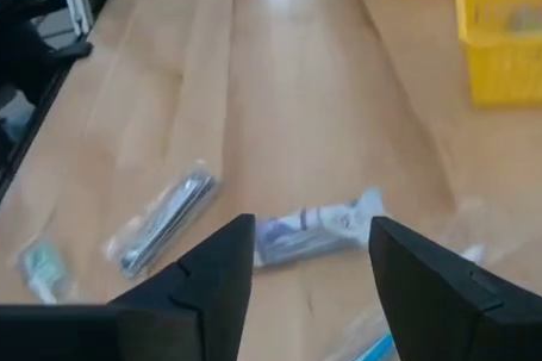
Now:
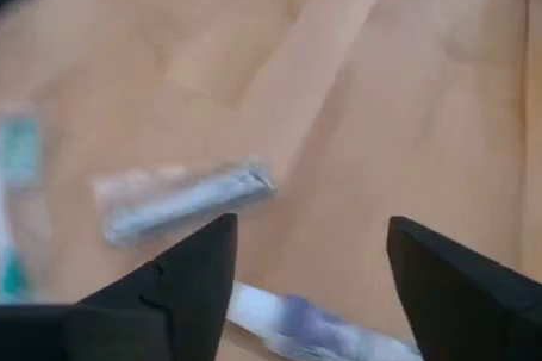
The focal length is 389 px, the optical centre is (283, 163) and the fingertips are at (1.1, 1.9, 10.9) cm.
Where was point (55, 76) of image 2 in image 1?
[51, 207]
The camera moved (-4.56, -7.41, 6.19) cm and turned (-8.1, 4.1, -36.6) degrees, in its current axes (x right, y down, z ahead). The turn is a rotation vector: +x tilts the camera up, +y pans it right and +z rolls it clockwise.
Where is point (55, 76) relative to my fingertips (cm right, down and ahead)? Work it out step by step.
Same point in image 1: (51, 207)
Lens distortion: small
Without the rotation = (51, 207) rotated by (8.1, -4.1, 36.6) degrees = (46, -10)
Disparity in y = -10 − 76 = -86 px
Pixels from centre = -10 − 163 = -173 px
Depth = (focal length × move down − pixels from centre × move ahead) / disparity = (389 × (-7.41) − (-173) × 6.19) / (-86) = (-2882.49 − (-1070.87)) / (-86) = -1811.62 / (-86) = 21.1 cm
Right of the camera = (x − centre x) × depth / focal length = (55 − 283) × 21.1 / 389 = -12.4 cm
Down from the camera = (y − centre y) × depth / focal length = (76 − 163) × 21.1 / 389 = -4.7 cm
From the fingertips = (right, down, depth) − fingertips = (-12.4, -4.7, 21.1) − (1.1, 1.9, 10.9) = (-13.5, -6.6, 10.2) cm
Between the fingers? no
